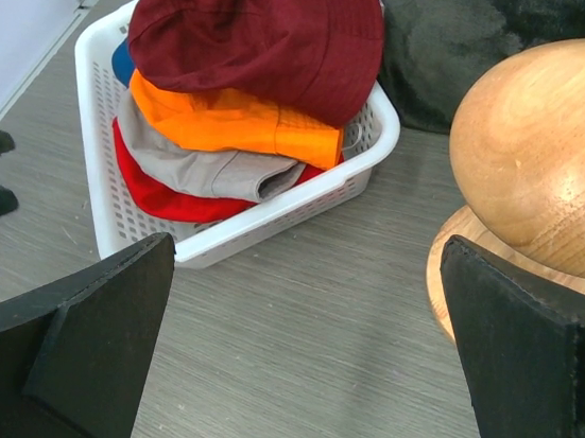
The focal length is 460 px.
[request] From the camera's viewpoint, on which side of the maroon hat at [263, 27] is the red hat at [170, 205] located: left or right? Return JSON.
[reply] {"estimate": "left"}
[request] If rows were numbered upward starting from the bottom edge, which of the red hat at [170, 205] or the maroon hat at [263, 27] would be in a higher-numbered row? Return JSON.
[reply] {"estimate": "the maroon hat"}
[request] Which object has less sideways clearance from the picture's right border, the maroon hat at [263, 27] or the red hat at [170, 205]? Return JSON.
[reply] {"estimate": "the maroon hat"}
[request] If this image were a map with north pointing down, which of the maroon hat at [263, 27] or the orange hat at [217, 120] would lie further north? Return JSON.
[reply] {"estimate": "the orange hat"}
